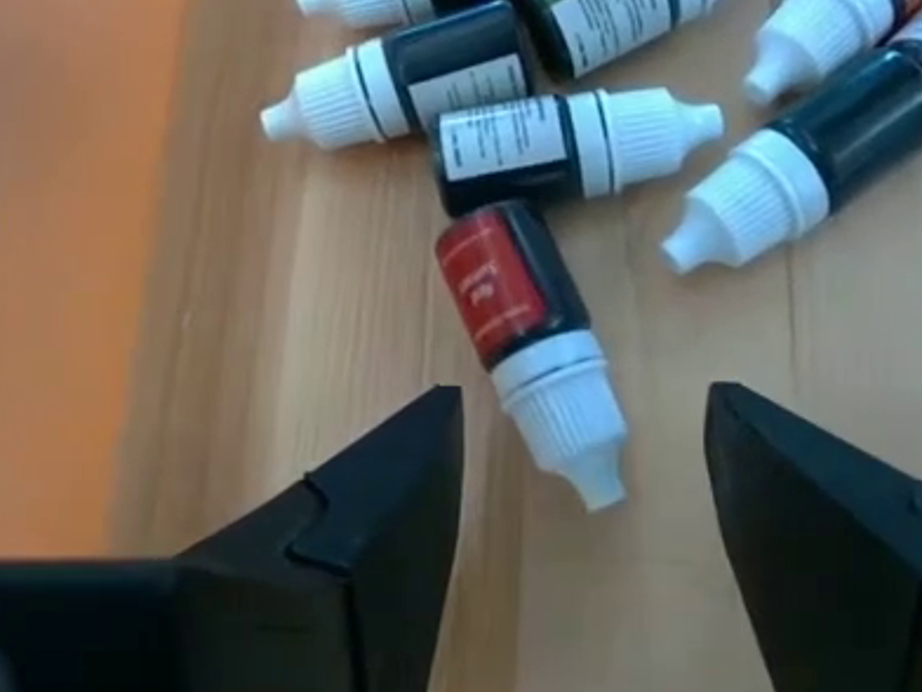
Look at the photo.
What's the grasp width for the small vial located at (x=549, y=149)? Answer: 1.6 cm
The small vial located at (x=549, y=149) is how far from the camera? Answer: 12.1 cm
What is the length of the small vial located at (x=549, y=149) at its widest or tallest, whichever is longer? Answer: 4.8 cm
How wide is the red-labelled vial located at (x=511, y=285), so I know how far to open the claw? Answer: 1.6 cm
